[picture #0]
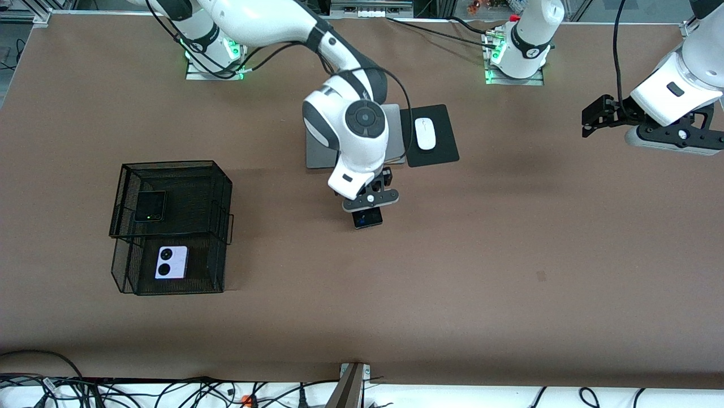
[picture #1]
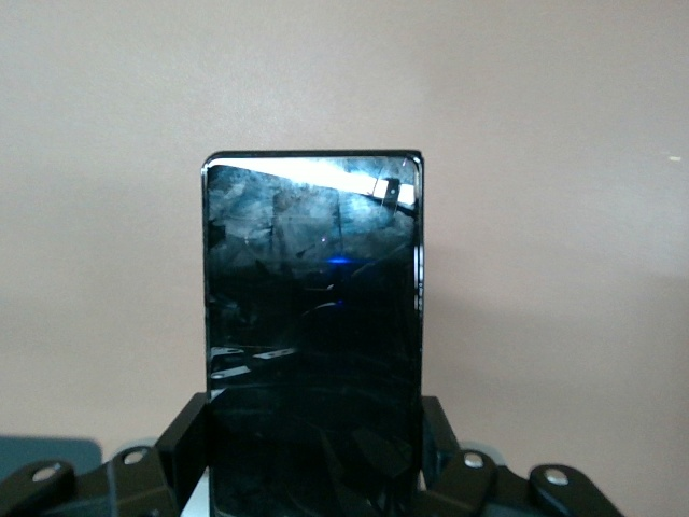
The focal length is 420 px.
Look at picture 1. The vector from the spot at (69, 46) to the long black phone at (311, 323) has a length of 11.1 inches.
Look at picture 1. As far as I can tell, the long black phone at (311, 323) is 5.4 inches from the camera.
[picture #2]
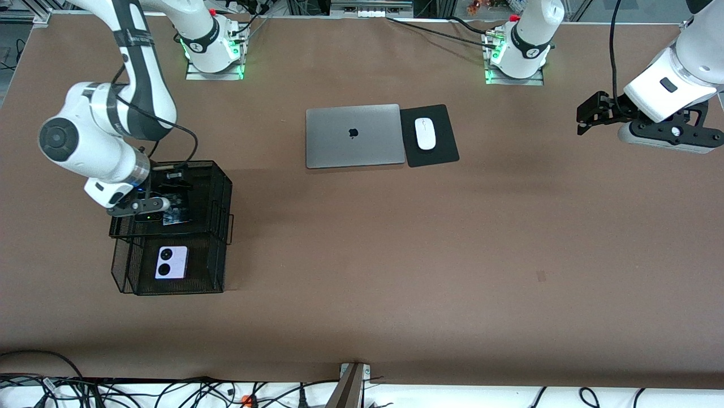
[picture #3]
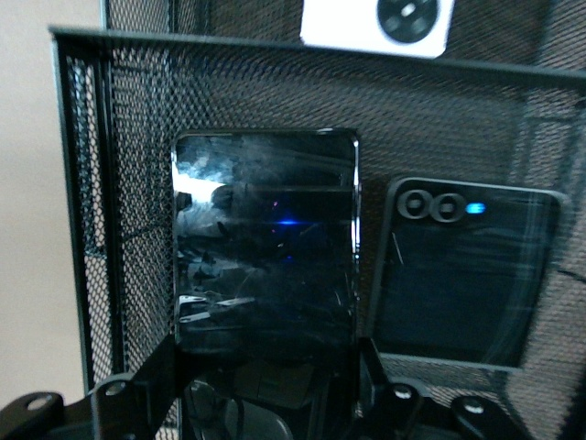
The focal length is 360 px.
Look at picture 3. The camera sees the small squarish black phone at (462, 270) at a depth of 5.9 inches.
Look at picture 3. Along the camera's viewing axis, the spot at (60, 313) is 12.9 inches out.
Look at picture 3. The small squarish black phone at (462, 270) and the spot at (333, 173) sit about 2.8 inches from each other.
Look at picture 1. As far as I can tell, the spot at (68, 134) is 11.3 inches from the camera.
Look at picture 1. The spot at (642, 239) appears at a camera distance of 12.1 inches.
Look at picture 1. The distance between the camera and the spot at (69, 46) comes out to 11.0 inches.
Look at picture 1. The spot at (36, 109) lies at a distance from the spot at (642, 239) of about 17.4 inches.
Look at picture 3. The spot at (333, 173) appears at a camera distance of 5.2 inches.
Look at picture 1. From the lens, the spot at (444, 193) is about 11.7 inches away.
